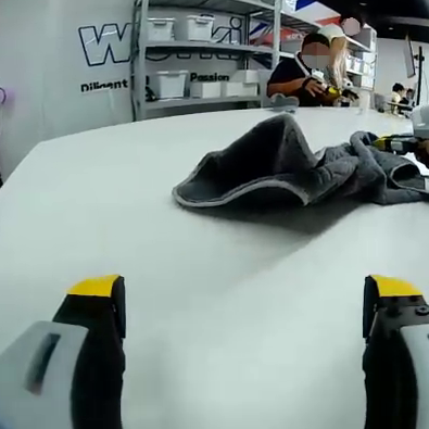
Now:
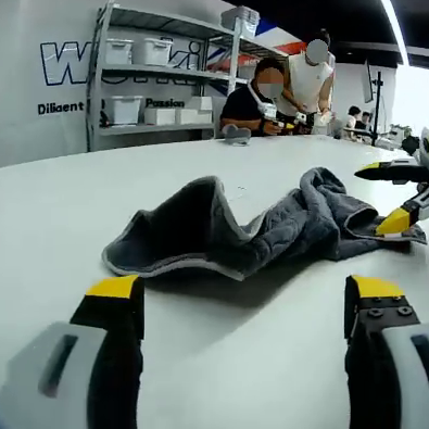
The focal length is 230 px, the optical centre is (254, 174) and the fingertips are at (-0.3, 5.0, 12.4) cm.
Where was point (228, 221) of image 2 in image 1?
[300, 143]
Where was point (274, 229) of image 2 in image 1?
[332, 163]
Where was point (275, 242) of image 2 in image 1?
[334, 172]
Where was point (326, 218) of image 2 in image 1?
[374, 164]
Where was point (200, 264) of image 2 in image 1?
[272, 184]
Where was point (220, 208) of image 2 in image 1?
[293, 132]
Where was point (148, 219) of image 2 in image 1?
[216, 160]
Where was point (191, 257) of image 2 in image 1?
[263, 180]
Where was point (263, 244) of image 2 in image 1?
[325, 171]
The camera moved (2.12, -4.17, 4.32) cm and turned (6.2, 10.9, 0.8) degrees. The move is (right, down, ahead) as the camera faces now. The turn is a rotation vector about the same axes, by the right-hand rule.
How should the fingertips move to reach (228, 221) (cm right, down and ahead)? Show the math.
In image 1: (300, 143)
Lens distortion: small
Without the rotation = (300, 143) rotated by (-6.2, -10.9, -0.8) degrees = (255, 168)
Disparity in y = 168 - 221 = -53 px
Pixels from centre = 168 - 174 = -6 px
Depth = (focal length * move down - pixels from centre * move ahead) / disparity = (230 * (-4.17) - (-6) * 4.32) / (-53) = (-959.1 - (-25.92)) / (-53) = -933.18 / (-53) = 17.6 cm
Right of the camera = (x - centre x) * depth / focal length = (228 - 254) * 17.6 / 230 = -2.0 cm
Down from the camera = (y - centre y) * depth / focal length = (221 - 174) * 17.6 / 230 = 3.6 cm
From the fingertips = (right, down, depth) - fingertips = (-2.0, 3.6, 17.6) - (-0.3, 5.0, 12.4) = (-1.7, -1.4, 5.2) cm
Is that point where the fingertips would close? no
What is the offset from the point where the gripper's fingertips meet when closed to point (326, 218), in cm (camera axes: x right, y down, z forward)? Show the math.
In image 1: (374, 164)
Lens distortion: too large to triangulate
Estimated depth ~ 29.7 cm
Right of the camera ~ 9.8 cm
Down from the camera ~ 6.0 cm
From the fingertips = (right, down, depth) - fingertips = (9.8, 6.0, 29.7) - (-0.3, 5.0, 12.4) = (10.1, 1.0, 17.3) cm
Is that point where the fingertips would close? no
